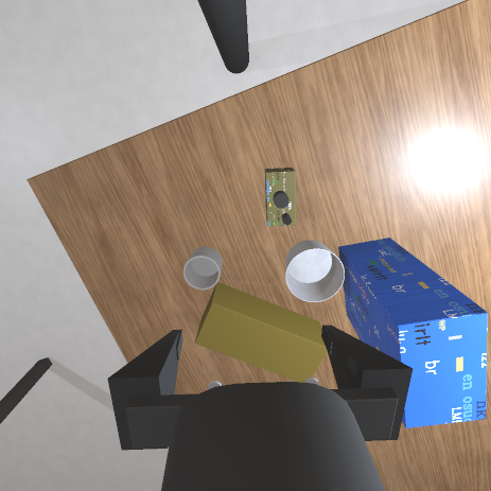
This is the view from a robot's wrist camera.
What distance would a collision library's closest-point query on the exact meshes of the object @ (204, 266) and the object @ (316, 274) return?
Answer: 11 cm
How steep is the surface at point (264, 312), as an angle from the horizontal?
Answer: 90 degrees
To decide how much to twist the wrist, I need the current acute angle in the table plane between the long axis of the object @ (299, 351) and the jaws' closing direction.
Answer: 23 degrees
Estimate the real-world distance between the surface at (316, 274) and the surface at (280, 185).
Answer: 19 cm
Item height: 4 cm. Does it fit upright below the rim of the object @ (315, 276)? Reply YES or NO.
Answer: YES
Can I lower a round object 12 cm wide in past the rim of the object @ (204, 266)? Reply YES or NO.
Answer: NO
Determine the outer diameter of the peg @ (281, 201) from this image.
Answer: 2 cm
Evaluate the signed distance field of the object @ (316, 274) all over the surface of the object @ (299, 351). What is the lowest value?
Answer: 5 cm
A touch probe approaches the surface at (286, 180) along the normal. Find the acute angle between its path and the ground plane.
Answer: 90 degrees
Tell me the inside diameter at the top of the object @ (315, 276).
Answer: 9 cm
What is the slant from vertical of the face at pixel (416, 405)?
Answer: 90 degrees
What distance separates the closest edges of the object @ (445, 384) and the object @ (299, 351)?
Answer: 5 cm
